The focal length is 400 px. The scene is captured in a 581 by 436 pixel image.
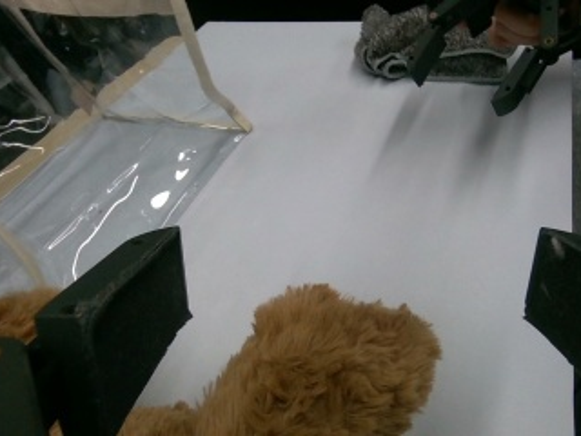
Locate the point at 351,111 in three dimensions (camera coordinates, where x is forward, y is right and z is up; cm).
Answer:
(39.1, 6.1, 10.6)

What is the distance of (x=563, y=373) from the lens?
7.69 inches

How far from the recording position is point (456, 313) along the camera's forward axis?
232mm

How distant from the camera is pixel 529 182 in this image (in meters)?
0.28

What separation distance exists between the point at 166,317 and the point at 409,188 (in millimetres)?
254

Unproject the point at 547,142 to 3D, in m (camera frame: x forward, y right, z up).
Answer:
(0.305, 0.210, 0.062)

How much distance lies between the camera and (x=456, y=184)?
298mm

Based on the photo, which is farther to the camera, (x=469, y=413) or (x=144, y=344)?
(x=469, y=413)

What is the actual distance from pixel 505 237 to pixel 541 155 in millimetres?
91

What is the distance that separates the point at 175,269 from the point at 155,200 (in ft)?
0.95

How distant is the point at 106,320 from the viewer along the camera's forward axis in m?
0.07

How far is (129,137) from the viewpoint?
44.3 centimetres

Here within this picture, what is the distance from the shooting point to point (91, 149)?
444 millimetres

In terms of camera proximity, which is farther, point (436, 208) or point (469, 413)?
point (436, 208)

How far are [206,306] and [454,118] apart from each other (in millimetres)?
268

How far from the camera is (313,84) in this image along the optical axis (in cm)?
43.8

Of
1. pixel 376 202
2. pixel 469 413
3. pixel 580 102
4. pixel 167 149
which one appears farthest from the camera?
pixel 580 102

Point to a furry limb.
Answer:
(336, 362)
